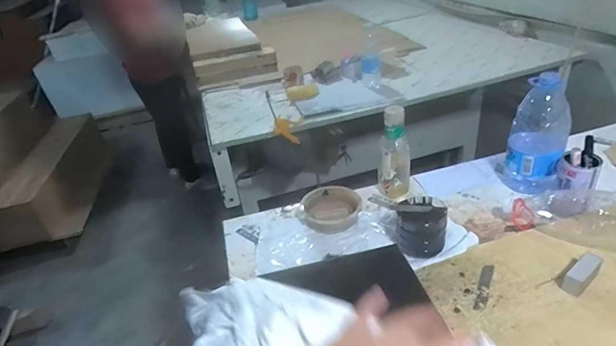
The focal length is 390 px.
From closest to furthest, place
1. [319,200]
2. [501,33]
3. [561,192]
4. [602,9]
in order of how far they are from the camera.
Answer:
[561,192] → [319,200] → [602,9] → [501,33]

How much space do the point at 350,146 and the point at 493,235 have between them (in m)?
1.105

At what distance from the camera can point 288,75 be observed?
1.465 meters

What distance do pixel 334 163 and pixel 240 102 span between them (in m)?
0.517

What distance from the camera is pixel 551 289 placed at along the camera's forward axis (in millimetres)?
625

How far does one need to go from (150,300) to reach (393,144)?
1770mm

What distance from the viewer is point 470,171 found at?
954mm

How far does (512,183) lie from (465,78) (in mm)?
646

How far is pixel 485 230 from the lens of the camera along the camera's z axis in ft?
2.567

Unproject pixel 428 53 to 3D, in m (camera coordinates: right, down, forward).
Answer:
(0.520, -0.515, 1.697)

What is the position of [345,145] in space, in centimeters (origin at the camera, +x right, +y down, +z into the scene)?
(17.5, -12.5, 182.6)

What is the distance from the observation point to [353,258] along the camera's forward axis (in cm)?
49.3

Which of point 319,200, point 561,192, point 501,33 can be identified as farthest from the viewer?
point 501,33

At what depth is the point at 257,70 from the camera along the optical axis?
164.4 cm

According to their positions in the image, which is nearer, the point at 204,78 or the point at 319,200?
the point at 319,200

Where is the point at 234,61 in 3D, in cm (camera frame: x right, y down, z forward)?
(-30.2, -45.6, 161.7)

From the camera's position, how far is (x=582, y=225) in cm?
70.9

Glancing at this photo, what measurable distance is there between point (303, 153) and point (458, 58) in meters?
0.740

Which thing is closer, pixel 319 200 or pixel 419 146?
pixel 319 200

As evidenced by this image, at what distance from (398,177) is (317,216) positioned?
0.201m

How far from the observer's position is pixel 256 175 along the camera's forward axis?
1.655m

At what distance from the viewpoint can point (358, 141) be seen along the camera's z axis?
1837 mm

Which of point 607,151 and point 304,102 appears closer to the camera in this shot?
point 607,151
